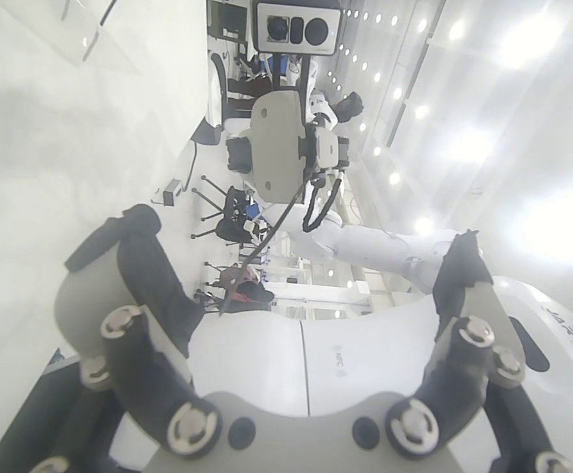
<question>Can you see whether pixel (480, 181) or pixel (5, 400) is farther from the camera?</question>
<answer>Pixel (480, 181)</answer>
<question>What depth does the camera see pixel (494, 65) at?</question>
<answer>3.81 metres</answer>
<question>Of pixel (475, 81) and pixel (482, 307), which has the smaller depth?</question>
<answer>Pixel (482, 307)</answer>
<question>Please verify whether the lens is less than 0.2 metres from pixel (470, 266). Reply YES or NO.</question>
<answer>YES</answer>
<question>Compute the depth of pixel (563, 143) in camera coordinates.</question>
<answer>3.40 metres</answer>
<question>Q: distance between pixel (494, 65) and pixel (475, 81)?</question>
<answer>0.30 metres</answer>
